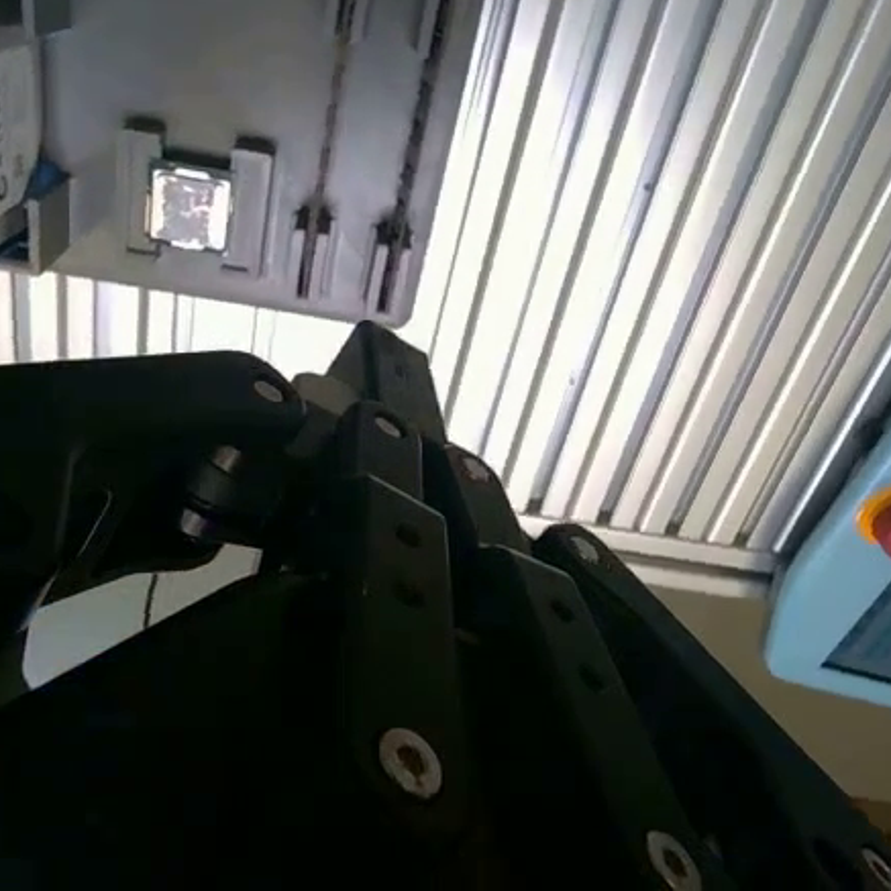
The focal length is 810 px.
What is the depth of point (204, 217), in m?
0.344
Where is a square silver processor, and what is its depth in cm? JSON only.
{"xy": [190, 206], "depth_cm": 34.1}
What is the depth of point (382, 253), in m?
0.339
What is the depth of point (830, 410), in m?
0.400
